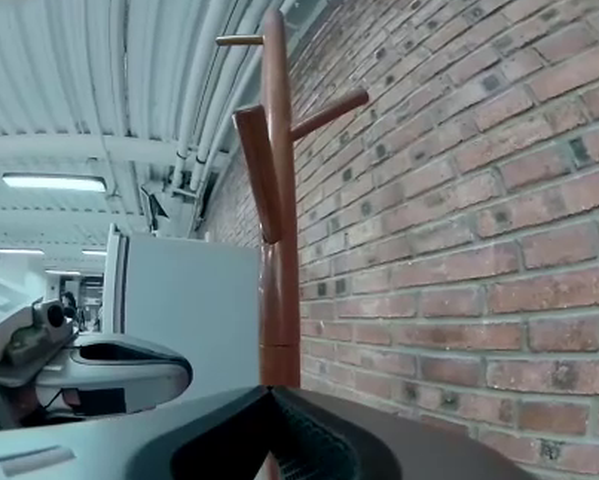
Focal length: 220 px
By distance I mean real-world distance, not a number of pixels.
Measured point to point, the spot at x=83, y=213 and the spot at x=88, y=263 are 131 cm apart.
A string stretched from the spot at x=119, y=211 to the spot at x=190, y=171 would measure 235 cm.
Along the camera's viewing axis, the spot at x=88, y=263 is 350 cm out.
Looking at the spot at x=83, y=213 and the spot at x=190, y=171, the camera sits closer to the spot at x=190, y=171.
